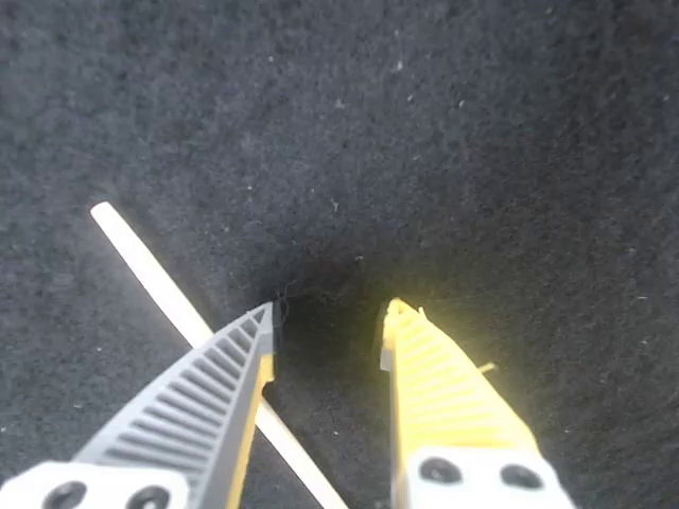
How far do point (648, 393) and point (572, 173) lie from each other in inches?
2.93

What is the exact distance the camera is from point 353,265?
0.11m

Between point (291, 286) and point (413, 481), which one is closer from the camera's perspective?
point (413, 481)

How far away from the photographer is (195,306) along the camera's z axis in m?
0.11

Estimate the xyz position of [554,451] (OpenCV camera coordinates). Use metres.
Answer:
(0.067, 0.060, 0.143)

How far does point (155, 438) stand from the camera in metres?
0.08

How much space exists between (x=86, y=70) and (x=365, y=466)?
121 millimetres

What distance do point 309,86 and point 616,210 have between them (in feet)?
0.24

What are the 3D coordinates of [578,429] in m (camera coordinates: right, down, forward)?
(0.072, 0.053, 0.140)

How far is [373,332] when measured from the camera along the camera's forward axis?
0.12 metres

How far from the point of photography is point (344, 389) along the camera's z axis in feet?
0.42

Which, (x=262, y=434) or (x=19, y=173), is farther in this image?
(x=262, y=434)

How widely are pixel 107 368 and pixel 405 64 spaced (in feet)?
0.32

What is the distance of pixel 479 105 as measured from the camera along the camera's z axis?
9.7 centimetres

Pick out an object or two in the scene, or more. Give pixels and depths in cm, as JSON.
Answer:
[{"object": "single chopstick", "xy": [149, 271], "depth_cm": 10.7}]

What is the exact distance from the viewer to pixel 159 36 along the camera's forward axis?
8.7cm

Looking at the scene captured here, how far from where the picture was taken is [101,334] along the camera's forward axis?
0.11 meters

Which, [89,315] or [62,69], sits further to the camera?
[89,315]
